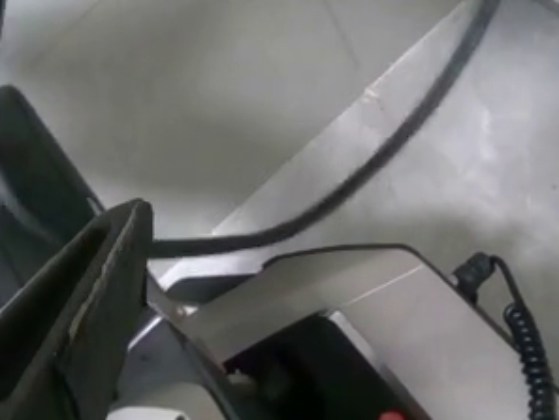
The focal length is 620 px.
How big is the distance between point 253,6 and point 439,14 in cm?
32.6

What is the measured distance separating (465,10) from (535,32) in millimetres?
120

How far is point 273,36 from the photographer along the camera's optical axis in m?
0.82

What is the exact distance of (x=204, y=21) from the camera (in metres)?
0.75

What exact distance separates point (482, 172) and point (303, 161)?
283mm

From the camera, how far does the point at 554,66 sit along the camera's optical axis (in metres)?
0.84

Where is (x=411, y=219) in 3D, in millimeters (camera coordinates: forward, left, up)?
(842, -185, -14)

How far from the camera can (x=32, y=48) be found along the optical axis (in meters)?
0.68

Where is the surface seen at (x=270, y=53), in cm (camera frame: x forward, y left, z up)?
(83.3, 0.9, 20.7)

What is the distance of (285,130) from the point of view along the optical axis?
94.3cm

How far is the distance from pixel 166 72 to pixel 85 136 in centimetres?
12.6

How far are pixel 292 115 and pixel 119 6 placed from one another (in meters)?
0.31

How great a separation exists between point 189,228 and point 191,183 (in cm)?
8.9

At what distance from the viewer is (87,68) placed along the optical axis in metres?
0.73

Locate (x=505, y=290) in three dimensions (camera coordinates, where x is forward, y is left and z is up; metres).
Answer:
(0.735, -0.281, -0.101)

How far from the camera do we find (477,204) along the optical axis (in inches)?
31.73

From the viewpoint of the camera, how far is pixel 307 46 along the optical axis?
85.3 centimetres

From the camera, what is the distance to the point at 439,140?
34.28 inches
